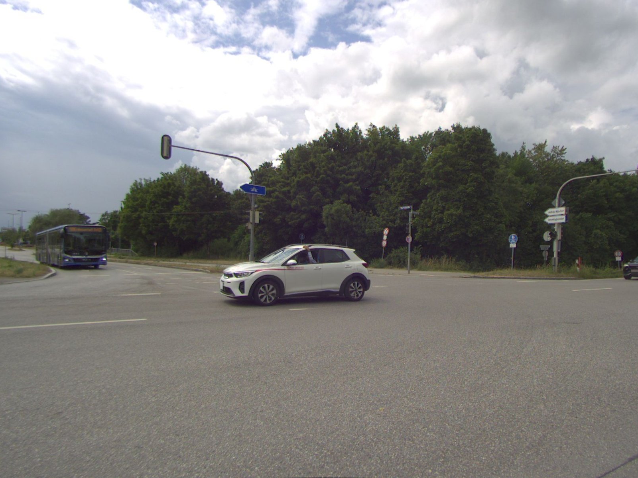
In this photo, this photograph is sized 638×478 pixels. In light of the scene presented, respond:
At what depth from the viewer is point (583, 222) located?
1794 inches

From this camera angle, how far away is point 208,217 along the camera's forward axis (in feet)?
187

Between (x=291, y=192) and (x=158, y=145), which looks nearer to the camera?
(x=158, y=145)

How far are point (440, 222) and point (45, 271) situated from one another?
25542 millimetres

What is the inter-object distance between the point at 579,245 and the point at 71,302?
4940cm

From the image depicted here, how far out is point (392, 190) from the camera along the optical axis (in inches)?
1636

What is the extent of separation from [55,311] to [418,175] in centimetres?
3429

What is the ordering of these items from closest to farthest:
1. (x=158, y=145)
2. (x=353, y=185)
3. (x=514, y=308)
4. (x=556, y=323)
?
(x=556, y=323) → (x=514, y=308) → (x=158, y=145) → (x=353, y=185)

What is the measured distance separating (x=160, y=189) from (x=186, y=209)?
34.6 feet

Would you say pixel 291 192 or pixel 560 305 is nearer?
pixel 560 305

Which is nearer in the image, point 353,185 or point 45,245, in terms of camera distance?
point 45,245

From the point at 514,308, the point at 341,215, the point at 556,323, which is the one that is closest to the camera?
the point at 556,323

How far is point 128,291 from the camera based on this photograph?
35.0 feet

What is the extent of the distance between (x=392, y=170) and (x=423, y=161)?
666cm

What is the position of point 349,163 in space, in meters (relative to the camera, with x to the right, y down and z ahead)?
(3.61, -8.64, 46.88)

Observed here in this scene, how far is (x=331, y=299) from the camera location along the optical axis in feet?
33.3

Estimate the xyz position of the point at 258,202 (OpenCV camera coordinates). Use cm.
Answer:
(-646, -379, 4257)

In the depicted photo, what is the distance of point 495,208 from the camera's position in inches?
1182

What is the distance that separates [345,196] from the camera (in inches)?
1594

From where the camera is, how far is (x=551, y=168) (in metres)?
47.8

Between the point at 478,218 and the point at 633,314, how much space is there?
2255 cm

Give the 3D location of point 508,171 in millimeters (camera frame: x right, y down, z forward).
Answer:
(18188, -6278, 37281)

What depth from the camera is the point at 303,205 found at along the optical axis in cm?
3842
